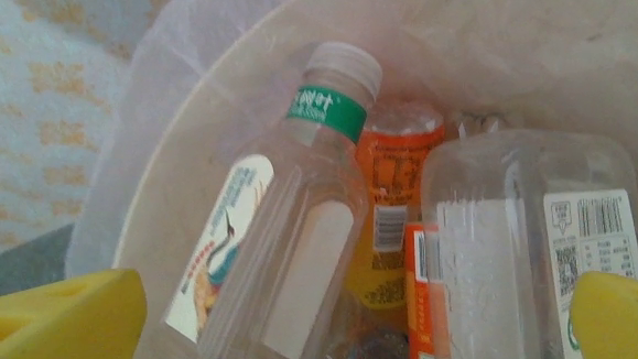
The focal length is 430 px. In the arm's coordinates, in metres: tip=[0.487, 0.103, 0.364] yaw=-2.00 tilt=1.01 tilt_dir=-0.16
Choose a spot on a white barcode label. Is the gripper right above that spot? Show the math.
White barcode label: at (390, 217)
Spot straight below the gripper: (450, 322)
Error right in the picture ≈ -0.042 m
Error up in the picture ≈ 0.062 m
Picture right, in the arm's axes = (cos(yaw), sin(yaw)) = (cos(-2.00), sin(-2.00)) = (-0.416, -0.909)
Picture up, in the arm's axes = (-sin(yaw), cos(yaw)) = (0.909, -0.416)
Move = error right × picture right + error up × picture up = -0.042 × (-0.416, -0.909) + 0.062 × (0.909, -0.416) = (0.074, 0.012) m
Goal = tip + move = (0.487, 0.103) + (0.074, 0.012) = (0.561, 0.115) m
Distance to move = √(0.074² + 0.012²) = 0.075 m
Lined up (within 0.02 m)? 0.075 ≥ 0.02, so no
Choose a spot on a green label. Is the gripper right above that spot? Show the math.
Green label: at (322, 105)
Spot straight below the gripper: (450, 322)
Error right in the picture ≈ -0.046 m
Error up in the picture ≈ 0.096 m
Picture right, in the arm's axes = (cos(yaw), sin(yaw)) = (cos(-2.00), sin(-2.00)) = (-0.416, -0.909)
Picture up, in the arm's axes = (-sin(yaw), cos(yaw)) = (0.909, -0.416)
Move = error right × picture right + error up × picture up = -0.046 × (-0.416, -0.909) + 0.096 × (0.909, -0.416) = (0.106, 0.002) m
Goal = tip + move = (0.487, 0.103) + (0.106, 0.002) = (0.593, 0.105) m
Distance to move = √(0.106² + 0.002²) = 0.106 m
Lined up (within 0.02 m)? 0.106 ≥ 0.02, so no
